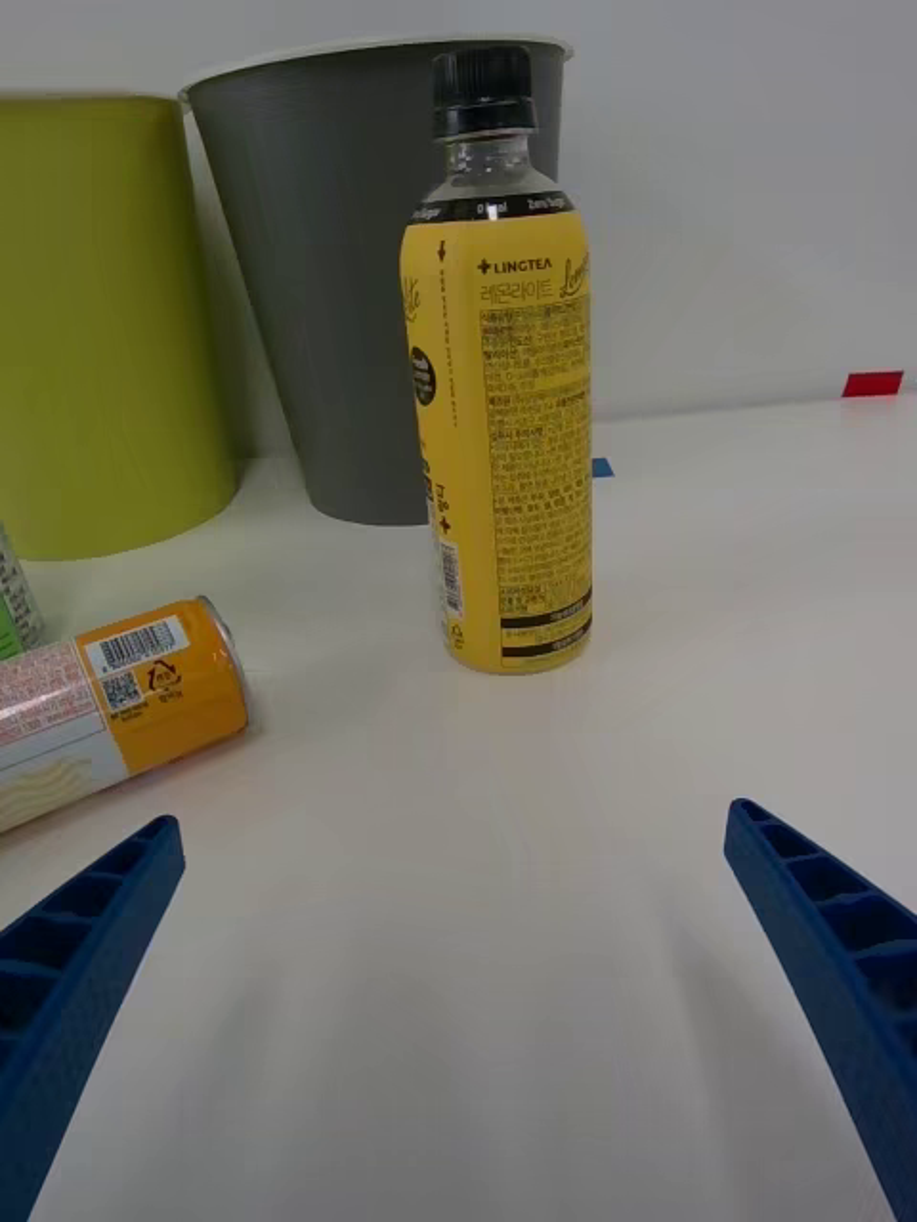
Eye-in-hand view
Q: Give the depth of the pale pink can @ (117, 705) relative to the camera. A rough figure will do. Don't use digits.
A: Nine inches.
Q: Do you know how wide the yellow-orange plastic bottle @ (503, 363) is? A rough figure will do. Don't use digits.
A: Two inches.
Q: What's the depth to the gray bin @ (344, 266)? A rough figure will do. Don't use digits.
A: Fourteen inches.
Q: how long the yellow-orange plastic bottle @ (503, 363) is? A rough figure will do. Don't use digits.
A: Eight inches.
